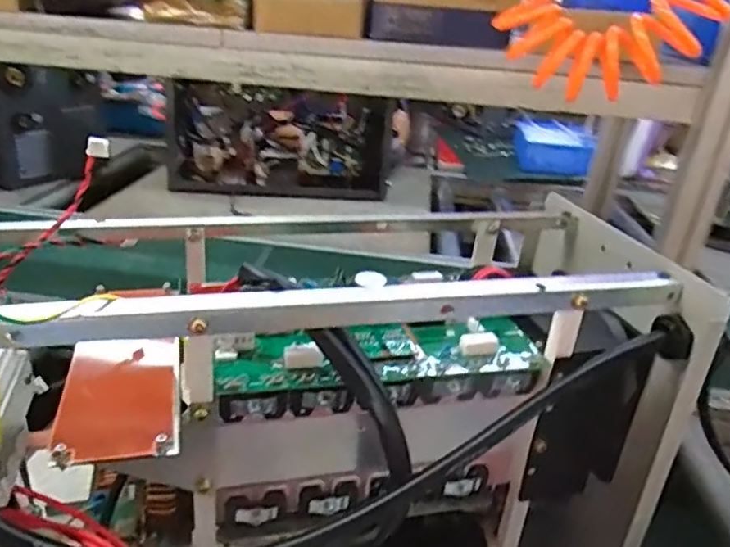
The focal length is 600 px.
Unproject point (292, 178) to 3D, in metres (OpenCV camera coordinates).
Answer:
(-0.192, -0.250, 1.590)

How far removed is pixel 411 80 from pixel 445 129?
5.285 feet

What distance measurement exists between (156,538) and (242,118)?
4.178 ft

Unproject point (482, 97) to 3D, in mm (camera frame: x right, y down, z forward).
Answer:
(142, -213, 736)

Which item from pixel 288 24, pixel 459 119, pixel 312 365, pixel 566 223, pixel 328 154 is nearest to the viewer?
pixel 312 365

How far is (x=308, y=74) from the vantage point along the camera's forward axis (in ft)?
2.433

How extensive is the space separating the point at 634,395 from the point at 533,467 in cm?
8.4

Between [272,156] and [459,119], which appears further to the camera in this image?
[459,119]

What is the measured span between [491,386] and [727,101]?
49.2 centimetres

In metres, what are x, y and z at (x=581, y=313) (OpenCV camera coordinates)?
(0.129, 0.024, 0.367)

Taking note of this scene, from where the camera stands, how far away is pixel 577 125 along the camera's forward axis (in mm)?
1913

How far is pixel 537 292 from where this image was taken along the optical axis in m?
0.352

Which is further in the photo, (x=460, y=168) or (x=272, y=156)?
(x=460, y=168)

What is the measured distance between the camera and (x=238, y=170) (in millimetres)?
1522

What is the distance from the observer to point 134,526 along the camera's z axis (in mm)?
373

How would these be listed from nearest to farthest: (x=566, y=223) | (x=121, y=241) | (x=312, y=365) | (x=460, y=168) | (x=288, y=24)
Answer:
(x=312, y=365), (x=121, y=241), (x=566, y=223), (x=288, y=24), (x=460, y=168)

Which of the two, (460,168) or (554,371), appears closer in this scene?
(554,371)

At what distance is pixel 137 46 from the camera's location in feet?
2.532

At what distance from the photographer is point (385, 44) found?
71.5 cm

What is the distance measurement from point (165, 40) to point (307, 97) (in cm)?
64.5

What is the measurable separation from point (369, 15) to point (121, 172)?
116.1cm

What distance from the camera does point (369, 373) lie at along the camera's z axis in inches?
13.26

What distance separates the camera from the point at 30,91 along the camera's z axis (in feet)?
4.163
